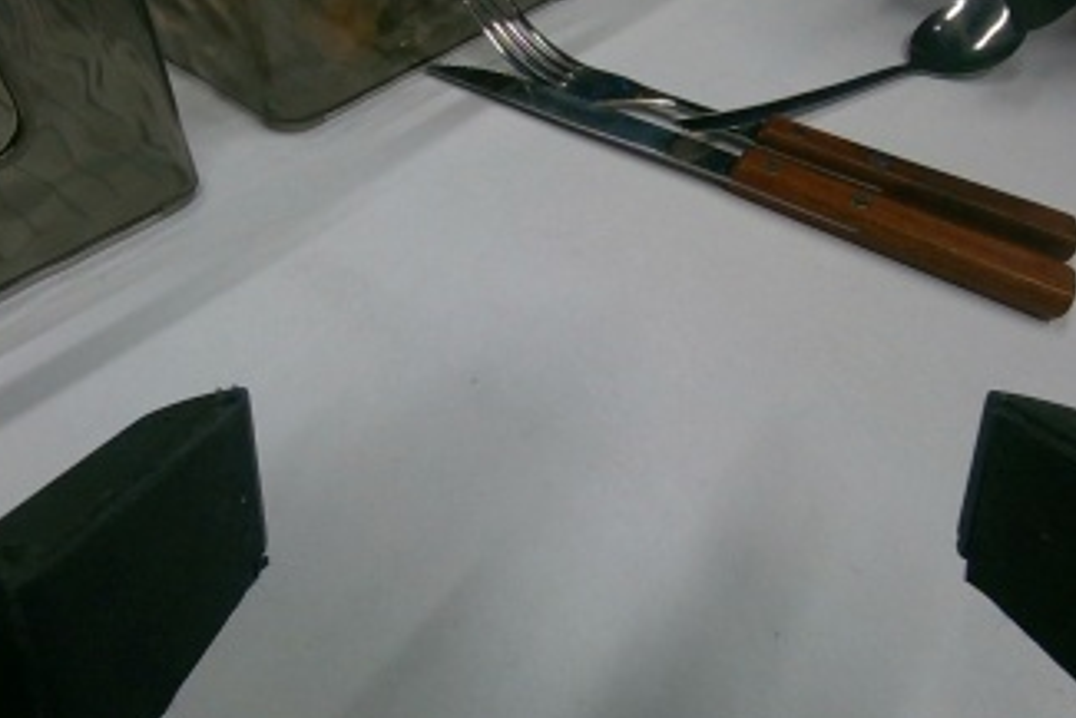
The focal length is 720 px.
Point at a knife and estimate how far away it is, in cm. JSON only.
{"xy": [842, 206], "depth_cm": 20.8}
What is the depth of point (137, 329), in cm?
16.5
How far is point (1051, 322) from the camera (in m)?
0.20
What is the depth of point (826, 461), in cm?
16.5
